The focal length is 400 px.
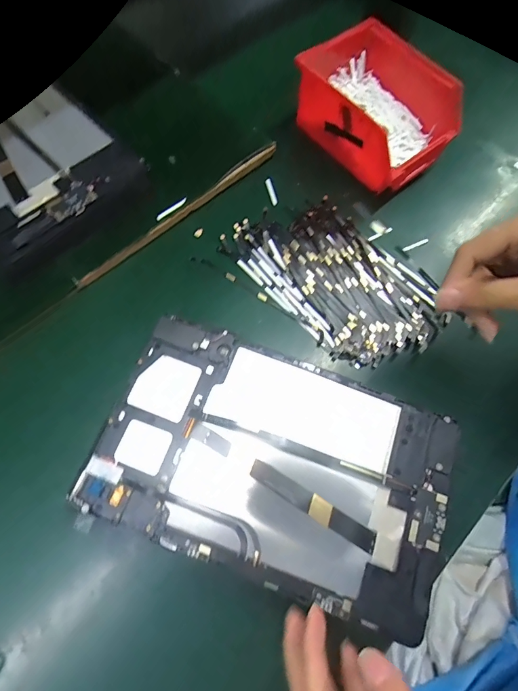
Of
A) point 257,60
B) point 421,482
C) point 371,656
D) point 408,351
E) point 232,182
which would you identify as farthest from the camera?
point 257,60

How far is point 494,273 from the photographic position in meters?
0.251

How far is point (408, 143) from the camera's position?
38.8 centimetres

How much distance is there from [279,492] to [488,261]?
20.2 cm

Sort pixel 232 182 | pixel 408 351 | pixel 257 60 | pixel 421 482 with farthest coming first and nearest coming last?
pixel 257 60 > pixel 232 182 > pixel 408 351 > pixel 421 482

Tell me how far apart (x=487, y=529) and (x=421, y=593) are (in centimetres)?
21.7

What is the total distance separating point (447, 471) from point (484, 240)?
157 mm

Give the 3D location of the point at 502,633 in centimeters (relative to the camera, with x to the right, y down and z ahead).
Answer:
(20.3, 24.0, 33.4)

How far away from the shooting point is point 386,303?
0.356 metres

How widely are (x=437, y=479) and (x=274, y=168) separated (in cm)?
31.4

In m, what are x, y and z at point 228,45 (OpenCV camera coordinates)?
(-0.040, -0.401, 0.537)

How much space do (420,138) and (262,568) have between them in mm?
408

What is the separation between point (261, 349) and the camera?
0.311 metres

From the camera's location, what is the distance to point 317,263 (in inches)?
14.21

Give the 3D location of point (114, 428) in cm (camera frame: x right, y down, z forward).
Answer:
(-10.1, 5.8, 28.1)

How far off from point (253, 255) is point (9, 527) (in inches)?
11.93

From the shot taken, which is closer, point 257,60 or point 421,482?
point 421,482

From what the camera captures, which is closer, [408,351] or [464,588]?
[408,351]

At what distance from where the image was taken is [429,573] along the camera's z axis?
0.261 m

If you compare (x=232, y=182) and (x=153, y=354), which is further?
(x=232, y=182)

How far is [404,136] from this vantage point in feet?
1.281

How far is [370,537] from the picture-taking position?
0.879 ft

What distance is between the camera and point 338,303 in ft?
1.146
